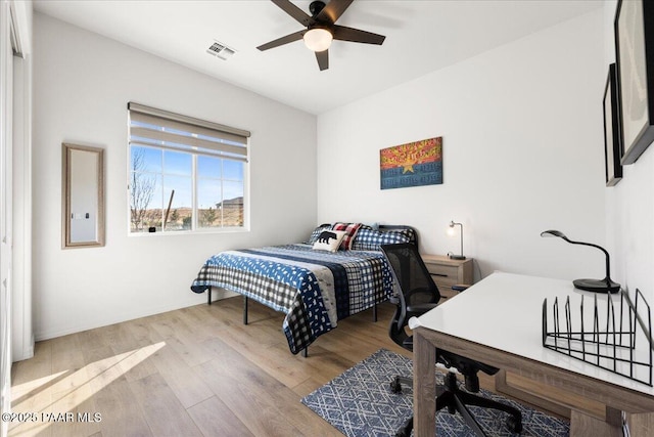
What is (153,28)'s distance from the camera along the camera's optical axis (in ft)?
8.79

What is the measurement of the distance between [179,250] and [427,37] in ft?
11.7

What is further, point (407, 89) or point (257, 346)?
point (407, 89)

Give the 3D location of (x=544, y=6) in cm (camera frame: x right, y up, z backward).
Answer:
(190, 185, -243)

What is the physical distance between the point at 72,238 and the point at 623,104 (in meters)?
3.94

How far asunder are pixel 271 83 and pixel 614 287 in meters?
3.87

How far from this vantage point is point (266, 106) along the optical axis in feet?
13.7

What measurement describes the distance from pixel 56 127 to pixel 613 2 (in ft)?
15.0

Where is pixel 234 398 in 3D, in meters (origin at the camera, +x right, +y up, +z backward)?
(-0.56, -1.10, -1.70)

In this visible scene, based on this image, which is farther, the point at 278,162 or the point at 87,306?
the point at 278,162

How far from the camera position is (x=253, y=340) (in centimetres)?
248

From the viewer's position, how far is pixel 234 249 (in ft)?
12.5

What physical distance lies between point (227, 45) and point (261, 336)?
296 cm

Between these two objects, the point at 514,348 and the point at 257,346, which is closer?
the point at 514,348

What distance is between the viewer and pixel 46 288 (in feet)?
8.17

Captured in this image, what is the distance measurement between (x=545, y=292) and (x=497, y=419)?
2.47 feet

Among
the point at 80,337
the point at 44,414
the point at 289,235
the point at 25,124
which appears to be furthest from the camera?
the point at 289,235

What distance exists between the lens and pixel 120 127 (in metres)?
2.89

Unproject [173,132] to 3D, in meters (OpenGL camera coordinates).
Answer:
(-1.80, 1.01, -3.26)

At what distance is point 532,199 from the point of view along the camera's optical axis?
280cm

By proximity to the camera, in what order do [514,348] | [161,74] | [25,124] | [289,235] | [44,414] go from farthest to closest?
[289,235] → [161,74] → [25,124] → [44,414] → [514,348]

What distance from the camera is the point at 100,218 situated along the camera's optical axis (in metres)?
2.75

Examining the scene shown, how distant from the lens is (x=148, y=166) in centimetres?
318
